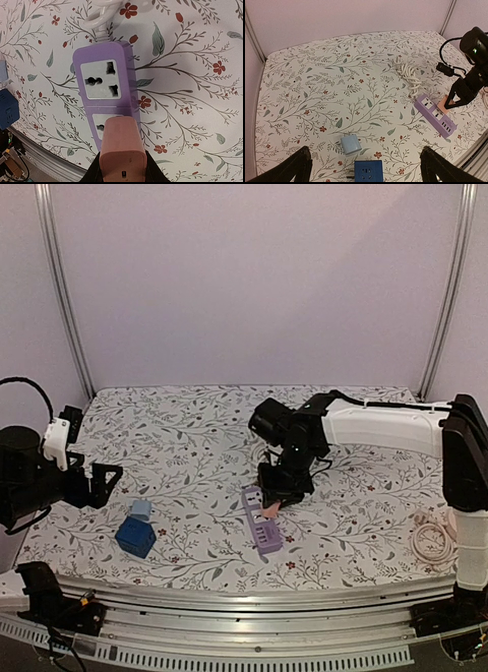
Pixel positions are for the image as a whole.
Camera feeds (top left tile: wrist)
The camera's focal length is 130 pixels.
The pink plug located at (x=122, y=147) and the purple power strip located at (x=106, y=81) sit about 5.7 cm from each other.
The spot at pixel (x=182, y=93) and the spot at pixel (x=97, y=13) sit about 11.2 cm from each other.
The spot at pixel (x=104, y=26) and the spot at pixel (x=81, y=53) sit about 3.4 cm from each other.
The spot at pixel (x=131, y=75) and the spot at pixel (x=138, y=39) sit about 3.6 cm from each other.
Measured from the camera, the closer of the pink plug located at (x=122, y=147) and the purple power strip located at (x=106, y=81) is the pink plug.
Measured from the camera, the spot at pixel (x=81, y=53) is 10.3 cm away.
